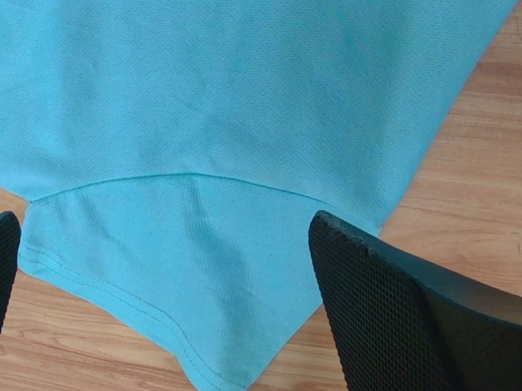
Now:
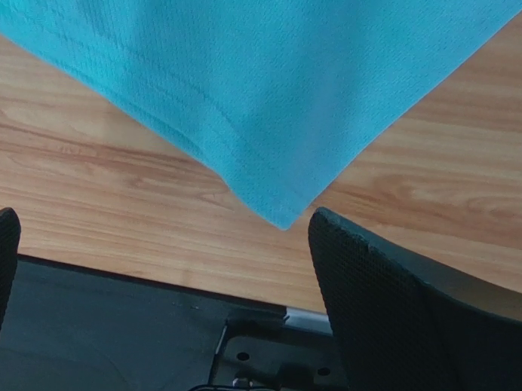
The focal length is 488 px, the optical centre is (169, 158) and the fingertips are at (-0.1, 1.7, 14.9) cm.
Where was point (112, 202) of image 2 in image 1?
out of view
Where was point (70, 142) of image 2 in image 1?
[98, 359]
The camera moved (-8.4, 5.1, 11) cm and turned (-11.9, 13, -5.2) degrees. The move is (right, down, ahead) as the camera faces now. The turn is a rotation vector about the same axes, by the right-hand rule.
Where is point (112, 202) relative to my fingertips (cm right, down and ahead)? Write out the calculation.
Same point in image 1: out of view, so can't triangulate
Estimated depth ≈ 20.9 cm
Right of the camera = (x - centre x) · depth / focal length = (112 - 169) · 20.9 / 488 = -2.4 cm
Down from the camera = (y - centre y) · depth / focal length = (202 - 158) · 20.9 / 488 = 1.9 cm
From the fingertips = (right, down, depth) - fingertips = (-2.4, 1.9, 20.9) - (-0.1, 1.7, 14.9) = (-2.3, 0.2, 6.0) cm
Would the fingertips close on that exact spot? no
